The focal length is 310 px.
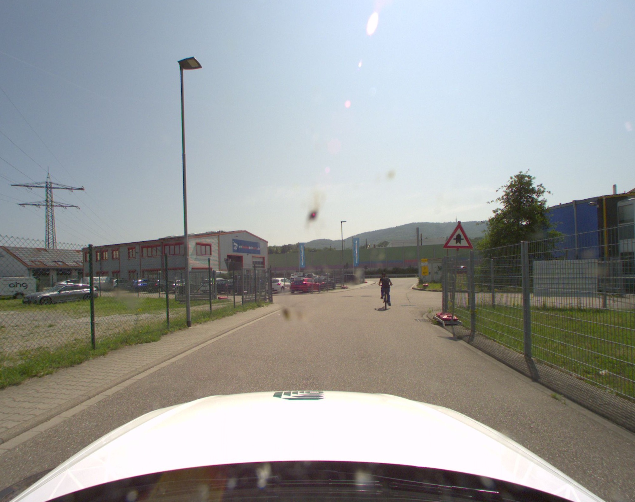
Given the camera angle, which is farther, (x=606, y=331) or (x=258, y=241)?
(x=258, y=241)

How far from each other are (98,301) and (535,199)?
121 feet

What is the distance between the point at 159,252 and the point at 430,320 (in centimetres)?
4351

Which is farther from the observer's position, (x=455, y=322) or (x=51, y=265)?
(x=51, y=265)

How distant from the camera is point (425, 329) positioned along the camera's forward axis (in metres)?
8.68

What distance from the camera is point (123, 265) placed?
140 feet

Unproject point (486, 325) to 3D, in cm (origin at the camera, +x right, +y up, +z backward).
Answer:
(403, -179, -762)

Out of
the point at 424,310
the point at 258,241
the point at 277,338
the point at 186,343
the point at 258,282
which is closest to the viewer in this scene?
the point at 186,343

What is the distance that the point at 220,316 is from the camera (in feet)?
34.0

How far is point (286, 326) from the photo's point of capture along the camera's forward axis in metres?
8.89

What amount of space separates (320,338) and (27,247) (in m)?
85.4

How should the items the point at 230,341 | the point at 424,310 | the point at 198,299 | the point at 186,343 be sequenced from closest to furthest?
the point at 186,343, the point at 230,341, the point at 424,310, the point at 198,299

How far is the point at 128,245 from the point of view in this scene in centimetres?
4195

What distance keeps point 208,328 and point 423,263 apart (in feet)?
85.4

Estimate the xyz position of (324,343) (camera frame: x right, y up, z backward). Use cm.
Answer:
(13, -201, -663)

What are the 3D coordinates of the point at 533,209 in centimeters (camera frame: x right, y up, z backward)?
(1727, 324, -2652)

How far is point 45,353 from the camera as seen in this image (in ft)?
23.2

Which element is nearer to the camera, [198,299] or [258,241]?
[198,299]

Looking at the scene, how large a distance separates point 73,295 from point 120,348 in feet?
71.2

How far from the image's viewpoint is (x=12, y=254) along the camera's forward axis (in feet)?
189

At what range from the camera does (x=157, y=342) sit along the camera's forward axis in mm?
6416

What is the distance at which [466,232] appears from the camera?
30.6 feet

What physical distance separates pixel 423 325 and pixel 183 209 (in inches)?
307
